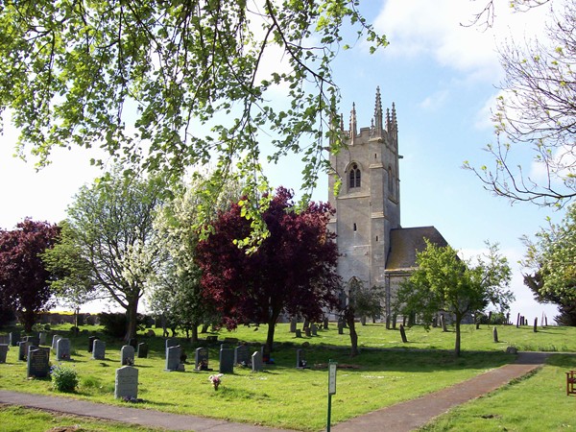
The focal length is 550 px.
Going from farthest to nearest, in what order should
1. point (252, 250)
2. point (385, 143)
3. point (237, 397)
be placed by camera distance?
point (385, 143) → point (237, 397) → point (252, 250)

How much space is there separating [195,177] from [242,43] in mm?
2502

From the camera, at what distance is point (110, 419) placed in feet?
38.0

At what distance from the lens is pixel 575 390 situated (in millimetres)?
16203

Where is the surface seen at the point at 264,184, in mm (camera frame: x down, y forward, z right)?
(-543, 9547, -410)

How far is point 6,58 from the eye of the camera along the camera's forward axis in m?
9.20

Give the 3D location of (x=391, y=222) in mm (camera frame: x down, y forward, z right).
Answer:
(738, 64875, 12212)

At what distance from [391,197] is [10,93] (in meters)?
59.1

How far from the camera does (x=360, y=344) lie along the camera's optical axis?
106 feet

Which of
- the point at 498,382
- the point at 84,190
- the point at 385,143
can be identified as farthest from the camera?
the point at 385,143

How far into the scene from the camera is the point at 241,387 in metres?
17.4

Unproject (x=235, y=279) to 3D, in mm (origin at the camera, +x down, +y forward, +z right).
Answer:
(3339, 28672, -2736)

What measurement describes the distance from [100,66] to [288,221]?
20.9 m

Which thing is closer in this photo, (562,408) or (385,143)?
(562,408)

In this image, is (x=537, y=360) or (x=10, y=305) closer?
(x=537, y=360)

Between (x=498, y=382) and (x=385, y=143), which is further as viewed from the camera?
(x=385, y=143)

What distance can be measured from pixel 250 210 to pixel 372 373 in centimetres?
1441

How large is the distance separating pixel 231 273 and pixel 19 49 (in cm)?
1998

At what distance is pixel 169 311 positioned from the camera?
32031 mm

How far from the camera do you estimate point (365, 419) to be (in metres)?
12.2

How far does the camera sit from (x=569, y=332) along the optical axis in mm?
38719

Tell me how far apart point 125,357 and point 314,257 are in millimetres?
11237

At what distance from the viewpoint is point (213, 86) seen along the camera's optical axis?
9.17 m
